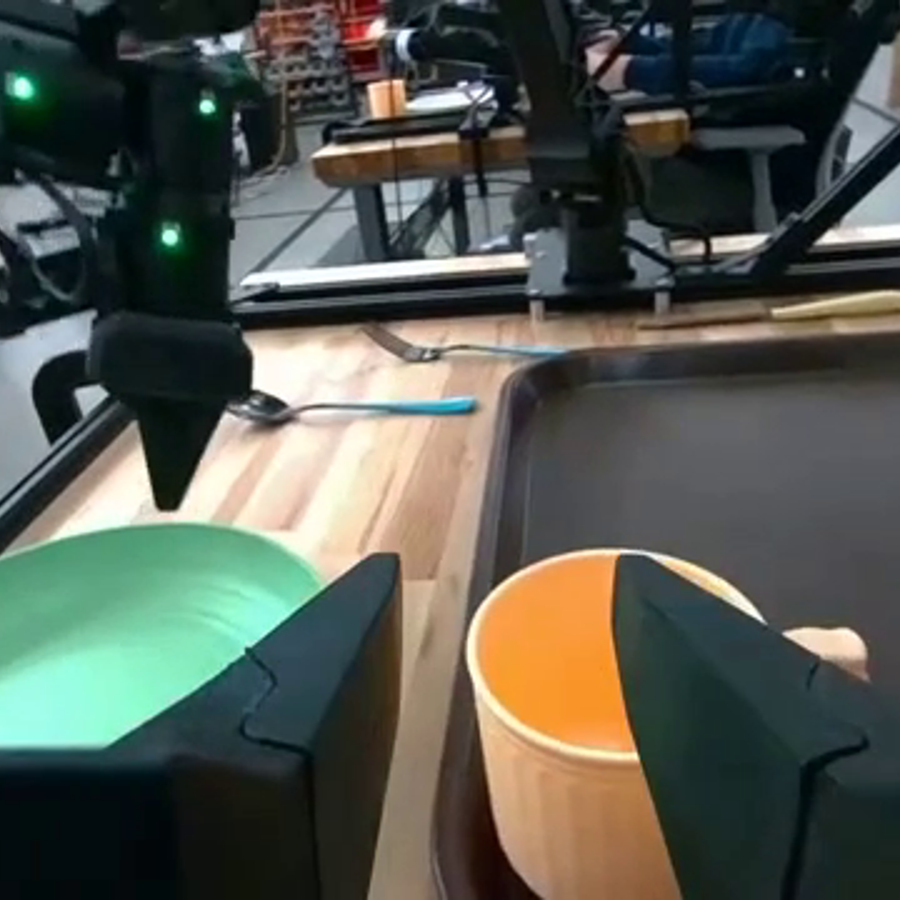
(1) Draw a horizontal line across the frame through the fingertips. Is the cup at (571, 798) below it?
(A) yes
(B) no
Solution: A
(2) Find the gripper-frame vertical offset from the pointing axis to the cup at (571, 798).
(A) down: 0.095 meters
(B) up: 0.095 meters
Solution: A
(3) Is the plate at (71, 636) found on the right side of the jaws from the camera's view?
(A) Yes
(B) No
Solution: B
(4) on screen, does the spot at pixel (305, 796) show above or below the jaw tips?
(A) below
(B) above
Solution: A
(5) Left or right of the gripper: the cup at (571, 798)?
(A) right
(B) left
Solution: A
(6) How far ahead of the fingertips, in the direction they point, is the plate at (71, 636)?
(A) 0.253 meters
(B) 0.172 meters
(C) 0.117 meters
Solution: A
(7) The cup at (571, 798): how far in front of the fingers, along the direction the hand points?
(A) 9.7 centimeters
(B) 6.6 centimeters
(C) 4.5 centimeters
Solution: B
